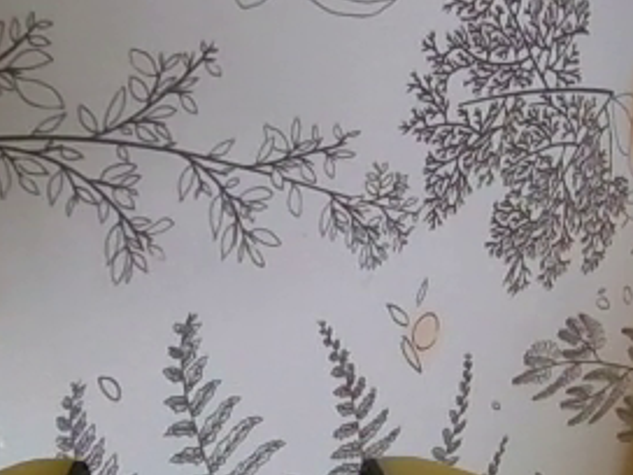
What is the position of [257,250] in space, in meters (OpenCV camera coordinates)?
(-0.009, 0.002, 0.142)

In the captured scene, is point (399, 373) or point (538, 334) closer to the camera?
point (399, 373)

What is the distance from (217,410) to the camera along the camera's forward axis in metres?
0.146

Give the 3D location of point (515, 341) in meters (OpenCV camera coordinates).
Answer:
(0.041, 0.021, 0.198)

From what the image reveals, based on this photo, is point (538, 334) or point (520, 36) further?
point (538, 334)

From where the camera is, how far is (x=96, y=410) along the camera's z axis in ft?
0.424

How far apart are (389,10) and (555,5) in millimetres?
46

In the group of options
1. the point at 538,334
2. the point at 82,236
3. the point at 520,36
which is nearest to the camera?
the point at 82,236

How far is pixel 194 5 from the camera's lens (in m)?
0.122

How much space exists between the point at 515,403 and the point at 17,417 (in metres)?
0.118

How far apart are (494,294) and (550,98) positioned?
4.0 cm

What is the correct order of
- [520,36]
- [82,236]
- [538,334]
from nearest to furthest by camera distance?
1. [82,236]
2. [520,36]
3. [538,334]

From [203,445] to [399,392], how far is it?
0.148 ft

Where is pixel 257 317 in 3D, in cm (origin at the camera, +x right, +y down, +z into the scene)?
(-1.0, 1.3, 14.6)

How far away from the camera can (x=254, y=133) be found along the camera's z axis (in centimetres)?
13.6

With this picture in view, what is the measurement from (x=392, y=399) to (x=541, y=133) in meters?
0.060

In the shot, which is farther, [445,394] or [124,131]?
[445,394]

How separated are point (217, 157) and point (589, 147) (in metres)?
0.098

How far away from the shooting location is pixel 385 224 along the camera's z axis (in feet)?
0.528

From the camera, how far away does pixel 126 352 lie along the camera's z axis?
0.428 feet

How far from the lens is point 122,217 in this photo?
4.87 inches

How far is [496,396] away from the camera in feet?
0.652

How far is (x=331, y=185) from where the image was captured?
0.490 ft
